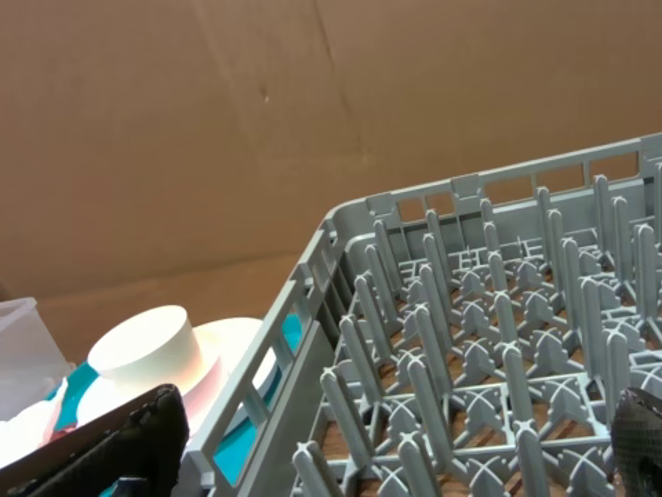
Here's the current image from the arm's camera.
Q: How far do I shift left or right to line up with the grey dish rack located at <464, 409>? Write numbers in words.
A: Right: forty-five millimetres
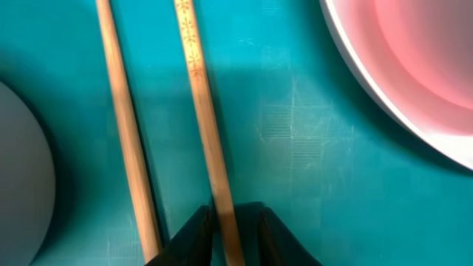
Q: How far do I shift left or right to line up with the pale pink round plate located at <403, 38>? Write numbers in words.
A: Right: sixty-eight millimetres
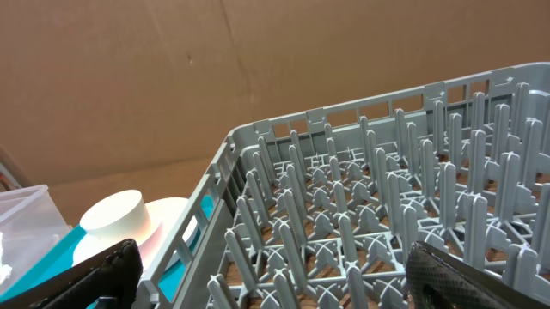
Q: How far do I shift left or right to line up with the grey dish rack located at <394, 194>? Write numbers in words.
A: Right: one hundred twenty-two millimetres
